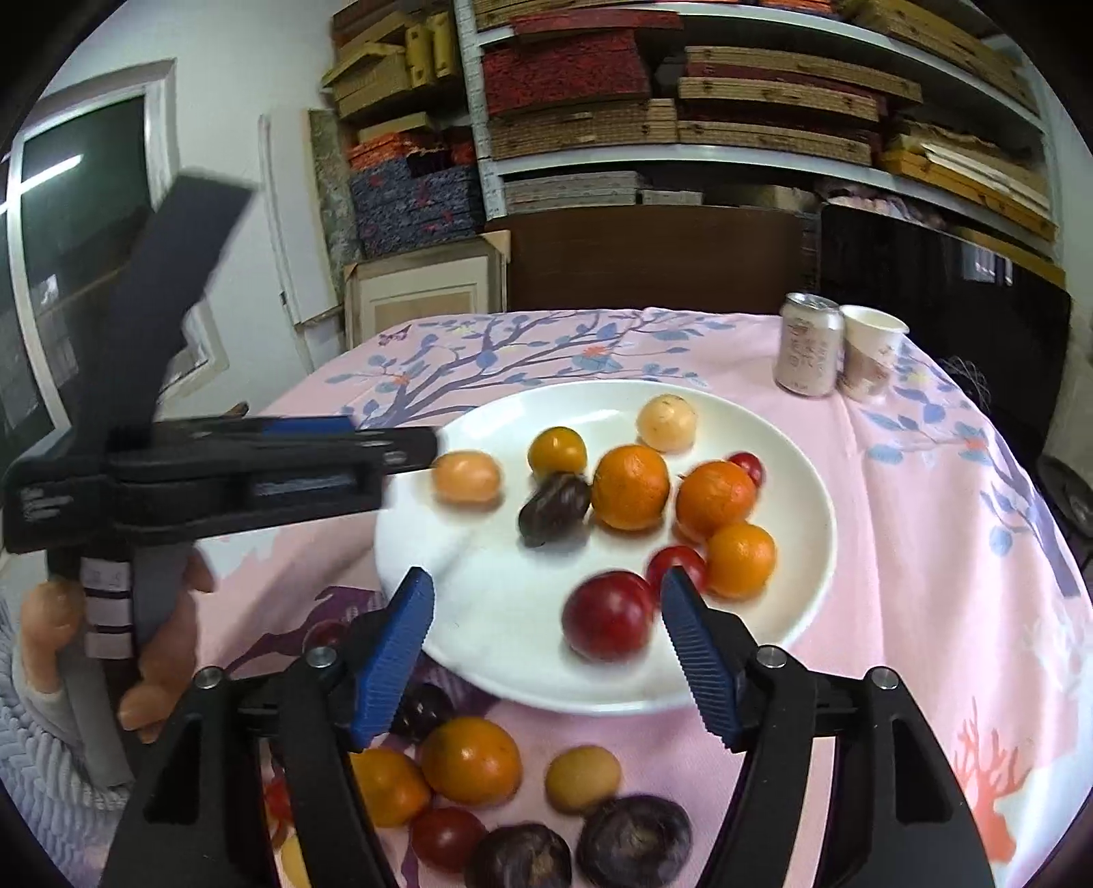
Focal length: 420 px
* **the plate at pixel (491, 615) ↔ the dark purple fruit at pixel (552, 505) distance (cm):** 7
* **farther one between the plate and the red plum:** plate
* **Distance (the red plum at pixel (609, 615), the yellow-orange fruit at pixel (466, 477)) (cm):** 13
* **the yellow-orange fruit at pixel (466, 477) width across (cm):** 4
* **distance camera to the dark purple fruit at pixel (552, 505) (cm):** 22
